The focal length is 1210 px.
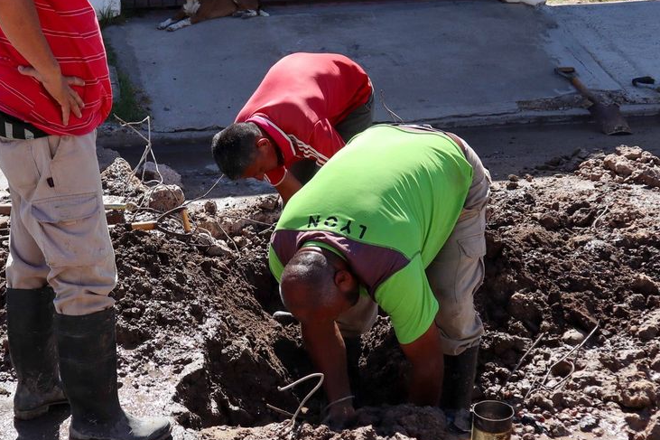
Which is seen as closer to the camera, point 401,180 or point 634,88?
point 401,180

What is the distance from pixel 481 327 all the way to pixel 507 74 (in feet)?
17.0

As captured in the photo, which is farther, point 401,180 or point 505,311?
point 505,311

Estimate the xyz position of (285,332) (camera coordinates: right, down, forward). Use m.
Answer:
(-0.20, 0.51, 5.49)

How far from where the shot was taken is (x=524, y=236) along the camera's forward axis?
5.95 meters

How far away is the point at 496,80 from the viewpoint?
9.60 meters

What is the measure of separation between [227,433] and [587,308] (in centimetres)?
192

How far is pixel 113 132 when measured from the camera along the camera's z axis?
28.3 ft

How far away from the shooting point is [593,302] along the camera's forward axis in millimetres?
5533

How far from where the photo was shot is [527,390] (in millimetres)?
4970

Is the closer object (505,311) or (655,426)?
(655,426)

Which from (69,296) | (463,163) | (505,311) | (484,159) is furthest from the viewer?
(484,159)

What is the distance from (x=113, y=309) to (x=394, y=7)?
7.55 meters

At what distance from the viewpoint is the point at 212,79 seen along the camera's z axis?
31.2ft

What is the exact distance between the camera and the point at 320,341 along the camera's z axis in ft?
13.8

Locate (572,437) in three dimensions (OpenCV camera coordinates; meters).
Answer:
(0.86, 0.78, 4.39)

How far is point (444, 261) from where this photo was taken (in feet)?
15.7

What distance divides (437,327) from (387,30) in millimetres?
6145

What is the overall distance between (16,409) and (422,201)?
5.52ft

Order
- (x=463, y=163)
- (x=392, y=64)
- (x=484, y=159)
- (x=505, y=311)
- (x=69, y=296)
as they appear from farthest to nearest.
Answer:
(x=392, y=64), (x=484, y=159), (x=505, y=311), (x=463, y=163), (x=69, y=296)

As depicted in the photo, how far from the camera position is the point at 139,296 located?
528cm

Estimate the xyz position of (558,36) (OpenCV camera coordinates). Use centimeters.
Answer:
(193, -156, 1047)

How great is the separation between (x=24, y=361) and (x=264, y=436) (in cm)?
93
